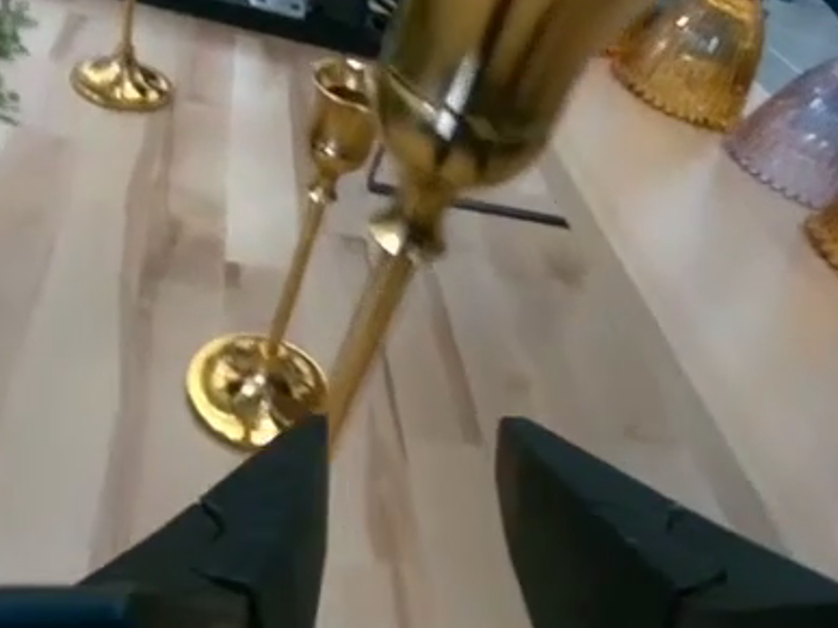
Input: Given the gripper's current pointing direction, how far ahead of the fingertips is the gold brass candlestick at x=256, y=384?
Output: Around 0.196 meters
Input: Before grasping the gold brass candlestick at x=256, y=384, does the gripper need to go left? Return a boolean.
Output: True
